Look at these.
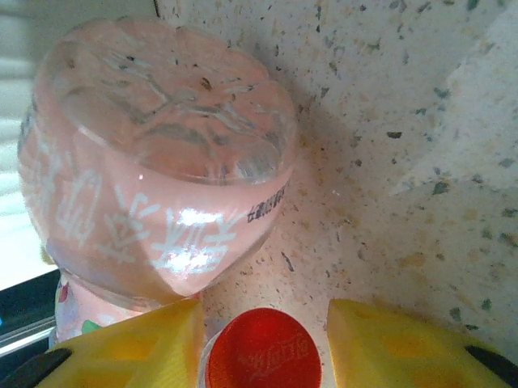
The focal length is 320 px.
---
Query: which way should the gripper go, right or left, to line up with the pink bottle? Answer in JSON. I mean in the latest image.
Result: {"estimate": "left"}
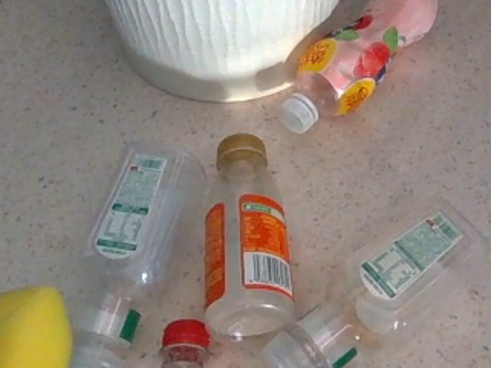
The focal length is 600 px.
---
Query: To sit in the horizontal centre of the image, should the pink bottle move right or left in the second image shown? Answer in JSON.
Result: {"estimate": "left"}
